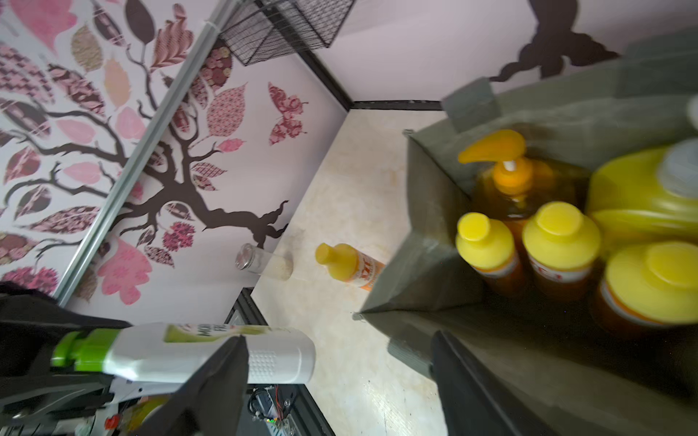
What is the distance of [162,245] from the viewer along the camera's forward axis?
2.235ft

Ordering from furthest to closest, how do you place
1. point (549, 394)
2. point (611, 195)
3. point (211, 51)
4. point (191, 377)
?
point (211, 51) > point (611, 195) > point (549, 394) > point (191, 377)

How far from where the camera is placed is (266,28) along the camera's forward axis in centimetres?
66.7

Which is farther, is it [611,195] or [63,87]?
[63,87]

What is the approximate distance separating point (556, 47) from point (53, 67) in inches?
36.22

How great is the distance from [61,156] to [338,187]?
630 millimetres

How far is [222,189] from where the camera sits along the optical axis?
737 mm

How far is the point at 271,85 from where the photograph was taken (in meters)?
0.742

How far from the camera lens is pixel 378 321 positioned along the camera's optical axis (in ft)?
0.818

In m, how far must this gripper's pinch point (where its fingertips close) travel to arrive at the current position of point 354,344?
0.488

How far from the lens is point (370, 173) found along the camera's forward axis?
2.268 ft

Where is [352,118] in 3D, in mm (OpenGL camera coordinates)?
(43, 297, -849)

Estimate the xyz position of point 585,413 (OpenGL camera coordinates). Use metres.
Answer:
(0.157, -0.122, -0.157)

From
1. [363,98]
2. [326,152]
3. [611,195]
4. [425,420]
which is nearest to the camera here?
[611,195]

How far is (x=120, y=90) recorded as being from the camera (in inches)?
21.16

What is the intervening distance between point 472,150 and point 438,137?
0.035 meters

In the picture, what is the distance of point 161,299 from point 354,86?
0.855 m

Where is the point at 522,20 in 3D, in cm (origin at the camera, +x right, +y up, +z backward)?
(30.2, 29.2, -40.4)

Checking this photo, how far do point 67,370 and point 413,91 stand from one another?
0.770 m

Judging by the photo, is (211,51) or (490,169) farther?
(211,51)

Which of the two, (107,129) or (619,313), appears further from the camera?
(107,129)

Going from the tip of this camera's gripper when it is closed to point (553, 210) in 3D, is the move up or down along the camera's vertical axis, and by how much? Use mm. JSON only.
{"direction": "up", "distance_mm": 50}

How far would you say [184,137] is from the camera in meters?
0.639

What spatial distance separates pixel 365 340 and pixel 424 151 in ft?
1.322

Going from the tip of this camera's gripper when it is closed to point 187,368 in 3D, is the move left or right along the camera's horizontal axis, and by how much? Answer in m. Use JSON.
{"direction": "left", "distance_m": 0.123}

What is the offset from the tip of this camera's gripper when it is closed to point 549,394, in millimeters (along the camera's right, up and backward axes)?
(145, -69, -75)

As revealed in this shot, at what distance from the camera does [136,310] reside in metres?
0.686
